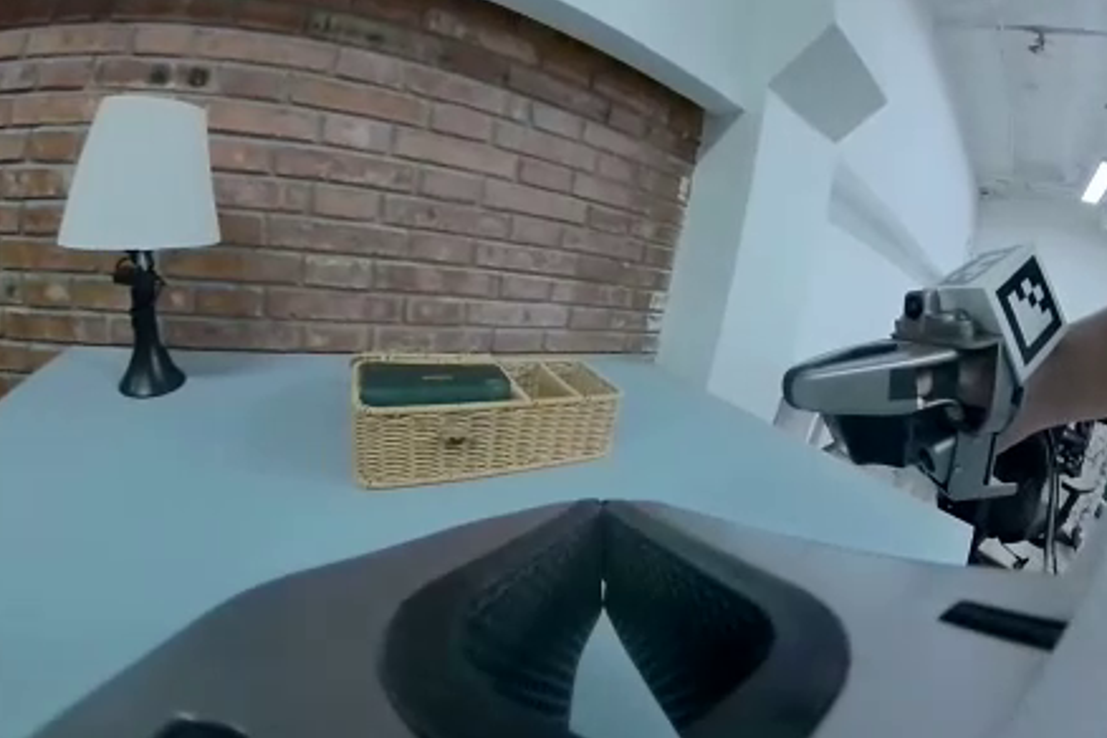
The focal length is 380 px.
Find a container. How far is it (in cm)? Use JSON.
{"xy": [481, 443], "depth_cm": 37.6}
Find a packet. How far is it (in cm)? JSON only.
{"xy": [441, 385], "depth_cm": 38.4}
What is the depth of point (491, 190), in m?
0.69
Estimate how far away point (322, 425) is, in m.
0.39
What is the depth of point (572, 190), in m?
0.79
